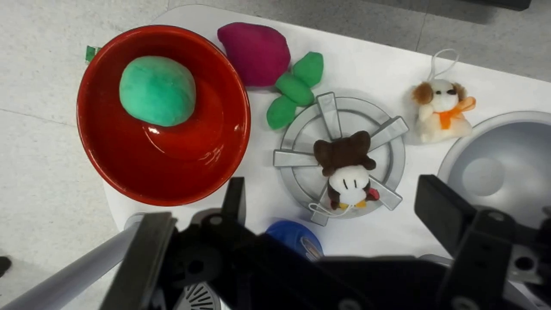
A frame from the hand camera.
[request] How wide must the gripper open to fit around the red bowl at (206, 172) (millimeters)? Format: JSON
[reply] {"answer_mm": 164}
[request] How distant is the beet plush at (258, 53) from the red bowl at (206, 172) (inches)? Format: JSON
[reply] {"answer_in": 5.5}
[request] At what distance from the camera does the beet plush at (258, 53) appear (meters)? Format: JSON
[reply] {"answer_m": 0.328}
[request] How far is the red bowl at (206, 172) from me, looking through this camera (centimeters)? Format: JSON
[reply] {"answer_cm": 35.2}
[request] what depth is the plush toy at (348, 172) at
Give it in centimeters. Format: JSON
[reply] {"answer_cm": 30.5}
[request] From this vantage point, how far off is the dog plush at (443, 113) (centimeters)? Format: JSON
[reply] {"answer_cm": 31.4}
